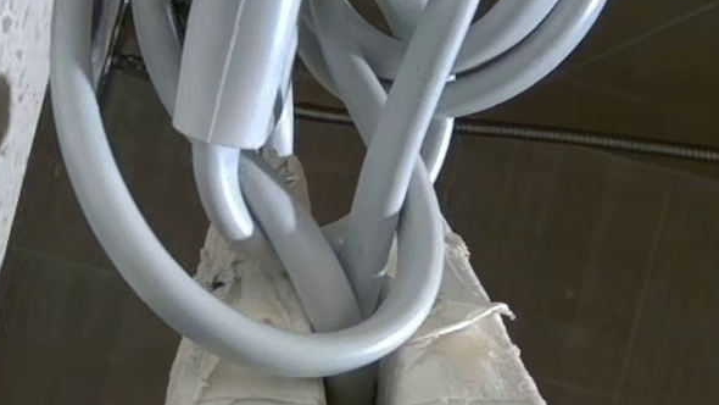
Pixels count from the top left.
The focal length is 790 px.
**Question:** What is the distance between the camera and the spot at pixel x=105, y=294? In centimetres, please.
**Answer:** around 100.8cm

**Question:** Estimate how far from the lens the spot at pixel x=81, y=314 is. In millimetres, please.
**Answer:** around 999mm

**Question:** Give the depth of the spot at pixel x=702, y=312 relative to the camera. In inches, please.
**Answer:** around 43.2in

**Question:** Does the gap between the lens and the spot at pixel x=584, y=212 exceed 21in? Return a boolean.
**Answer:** true

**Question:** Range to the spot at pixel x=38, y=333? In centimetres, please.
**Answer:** around 98.5cm

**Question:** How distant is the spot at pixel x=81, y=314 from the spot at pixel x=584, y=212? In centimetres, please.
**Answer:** around 67.3cm

